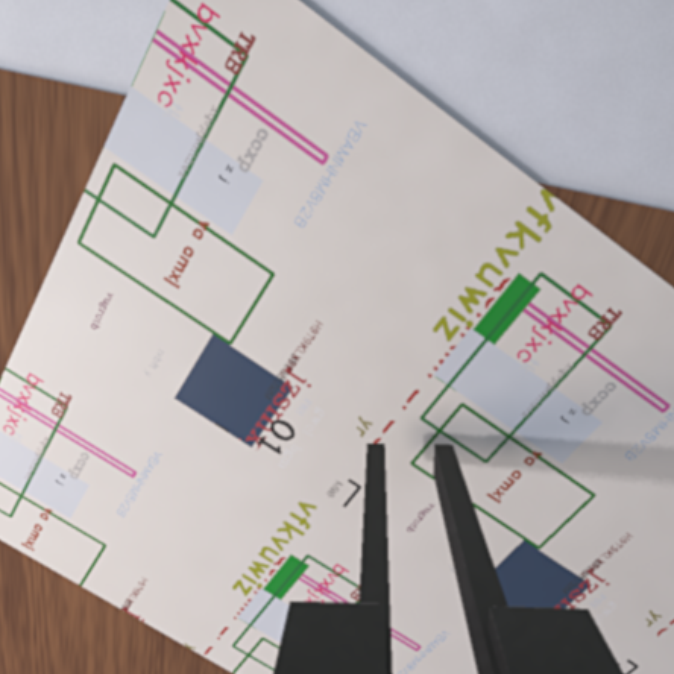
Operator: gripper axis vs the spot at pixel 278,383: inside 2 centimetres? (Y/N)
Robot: N
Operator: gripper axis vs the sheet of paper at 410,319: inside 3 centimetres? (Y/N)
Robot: N
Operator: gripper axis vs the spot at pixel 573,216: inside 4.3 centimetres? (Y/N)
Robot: N
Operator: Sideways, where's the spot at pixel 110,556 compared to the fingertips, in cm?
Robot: Best guess: 11.0 centimetres to the left.
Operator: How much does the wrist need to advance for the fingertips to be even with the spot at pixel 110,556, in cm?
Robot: 1.3 centimetres ahead.
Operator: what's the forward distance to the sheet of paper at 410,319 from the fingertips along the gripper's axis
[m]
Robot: I'd say 0.008 metres.
